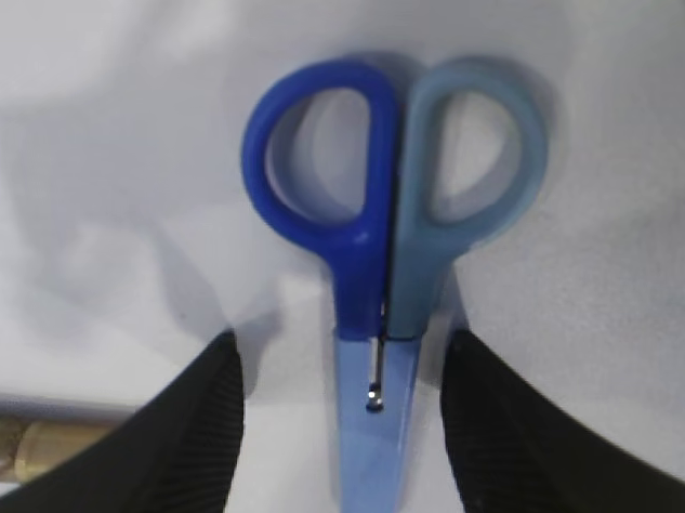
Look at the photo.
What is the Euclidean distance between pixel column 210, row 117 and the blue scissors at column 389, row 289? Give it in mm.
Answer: Straight line: 47 millimeters.
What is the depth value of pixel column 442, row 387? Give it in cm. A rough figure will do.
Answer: Maybe 12 centimeters.
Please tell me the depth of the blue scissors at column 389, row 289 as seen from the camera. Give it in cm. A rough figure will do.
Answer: Roughly 11 centimeters from the viewpoint.
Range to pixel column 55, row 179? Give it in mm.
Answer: I'd estimate 99 millimeters.
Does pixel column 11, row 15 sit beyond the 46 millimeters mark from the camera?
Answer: Yes
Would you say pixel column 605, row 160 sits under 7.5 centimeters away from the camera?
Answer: No
